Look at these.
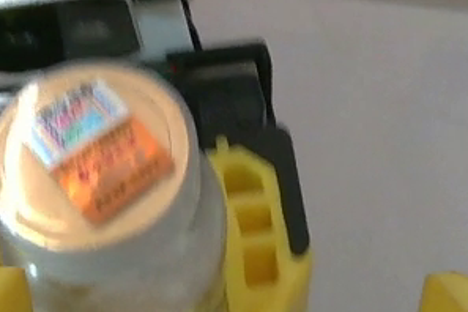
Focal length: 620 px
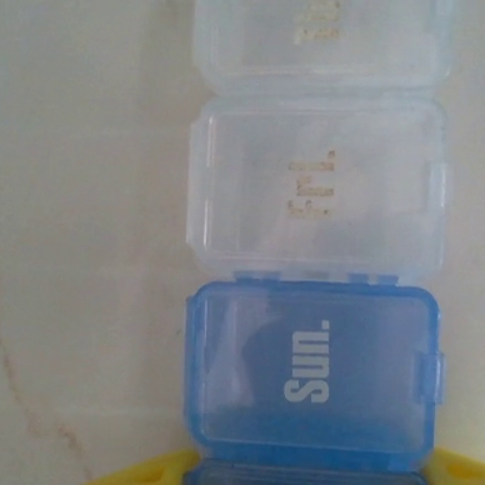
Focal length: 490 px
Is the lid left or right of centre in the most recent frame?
right
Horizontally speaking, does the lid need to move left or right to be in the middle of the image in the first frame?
right
